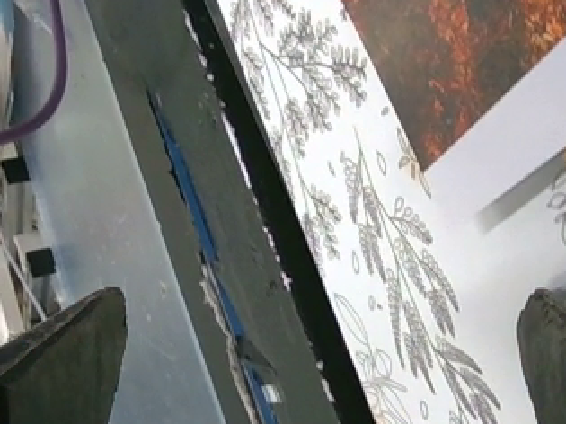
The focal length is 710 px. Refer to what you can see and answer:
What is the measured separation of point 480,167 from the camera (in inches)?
5.87

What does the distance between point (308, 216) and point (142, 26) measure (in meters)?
0.155

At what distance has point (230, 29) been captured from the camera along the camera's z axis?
259 mm

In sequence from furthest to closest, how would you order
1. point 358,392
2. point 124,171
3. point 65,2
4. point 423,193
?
point 65,2 > point 124,171 > point 358,392 > point 423,193

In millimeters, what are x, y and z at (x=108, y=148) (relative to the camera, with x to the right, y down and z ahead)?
(-106, -39, 438)

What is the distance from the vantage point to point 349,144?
0.203m

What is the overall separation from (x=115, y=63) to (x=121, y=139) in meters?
0.045

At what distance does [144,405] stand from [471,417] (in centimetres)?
36.4

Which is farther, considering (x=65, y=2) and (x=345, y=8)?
(x=65, y=2)

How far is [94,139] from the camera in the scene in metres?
0.466

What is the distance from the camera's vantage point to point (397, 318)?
0.650ft

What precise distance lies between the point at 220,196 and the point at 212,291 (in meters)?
0.046

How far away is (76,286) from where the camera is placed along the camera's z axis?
64.7 centimetres

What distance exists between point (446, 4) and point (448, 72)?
14mm

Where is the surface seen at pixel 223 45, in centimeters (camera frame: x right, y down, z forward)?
(-2.3, -6.6, 28.2)

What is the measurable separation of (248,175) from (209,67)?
48 millimetres

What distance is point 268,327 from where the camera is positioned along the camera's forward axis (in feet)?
0.915

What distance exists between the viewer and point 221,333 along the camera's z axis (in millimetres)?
323

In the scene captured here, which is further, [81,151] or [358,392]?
[81,151]

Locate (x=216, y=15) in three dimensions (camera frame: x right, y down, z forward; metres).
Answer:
(-0.025, -0.076, 0.276)

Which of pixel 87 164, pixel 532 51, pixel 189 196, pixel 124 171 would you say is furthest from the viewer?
pixel 87 164

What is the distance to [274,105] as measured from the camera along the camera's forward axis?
0.241 meters

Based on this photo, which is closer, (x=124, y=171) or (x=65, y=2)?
(x=124, y=171)
